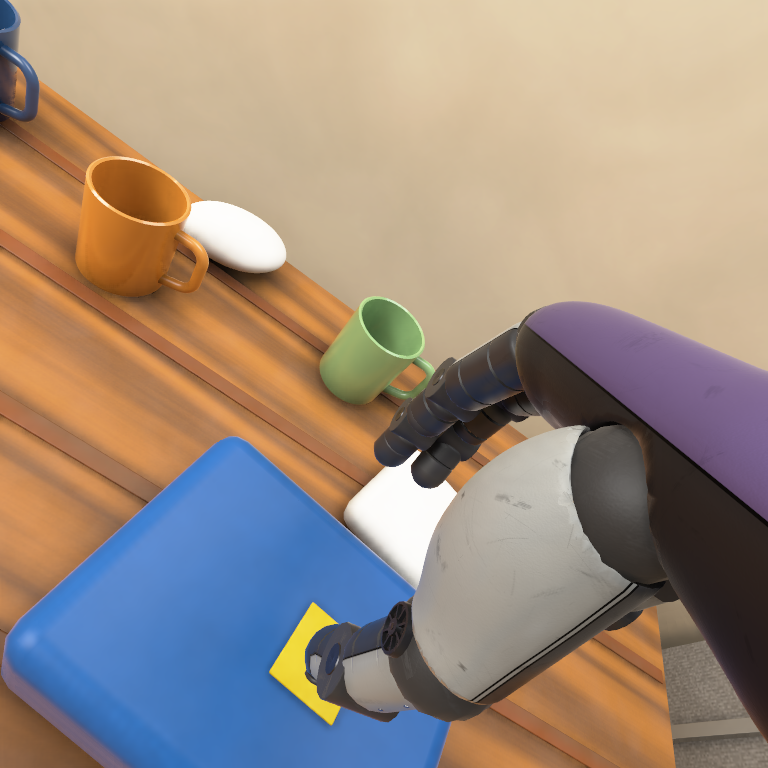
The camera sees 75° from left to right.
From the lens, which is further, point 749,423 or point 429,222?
point 429,222

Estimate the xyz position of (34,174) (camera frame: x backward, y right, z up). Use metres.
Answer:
(-0.520, -0.362, 0.217)

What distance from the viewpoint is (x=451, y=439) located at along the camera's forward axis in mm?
326

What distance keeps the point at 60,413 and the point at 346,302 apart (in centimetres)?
66.5

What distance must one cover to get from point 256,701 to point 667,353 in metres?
0.29

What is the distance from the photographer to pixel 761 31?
0.60 meters

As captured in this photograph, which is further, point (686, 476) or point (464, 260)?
point (464, 260)

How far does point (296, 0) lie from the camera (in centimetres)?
71.2

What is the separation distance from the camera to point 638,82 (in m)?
0.66

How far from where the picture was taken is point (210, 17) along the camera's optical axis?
2.487 feet

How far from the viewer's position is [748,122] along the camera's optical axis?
653mm

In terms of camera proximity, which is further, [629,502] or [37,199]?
[37,199]

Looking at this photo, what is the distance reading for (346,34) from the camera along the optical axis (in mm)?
721

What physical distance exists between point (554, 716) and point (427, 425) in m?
0.39

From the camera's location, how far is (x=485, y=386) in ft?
0.80

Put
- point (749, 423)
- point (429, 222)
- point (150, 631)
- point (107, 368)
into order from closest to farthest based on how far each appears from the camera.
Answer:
1. point (749, 423)
2. point (150, 631)
3. point (107, 368)
4. point (429, 222)

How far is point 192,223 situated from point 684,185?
0.67 metres

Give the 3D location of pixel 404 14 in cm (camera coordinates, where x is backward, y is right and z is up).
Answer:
(-68.6, 2.8, 50.5)

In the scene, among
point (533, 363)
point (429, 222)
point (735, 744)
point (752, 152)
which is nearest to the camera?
point (533, 363)

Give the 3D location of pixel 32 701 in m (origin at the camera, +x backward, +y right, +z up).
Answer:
(-0.275, -0.193, -0.174)

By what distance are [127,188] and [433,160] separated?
0.48m

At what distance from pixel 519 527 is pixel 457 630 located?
0.04m

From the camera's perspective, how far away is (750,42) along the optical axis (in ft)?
1.99
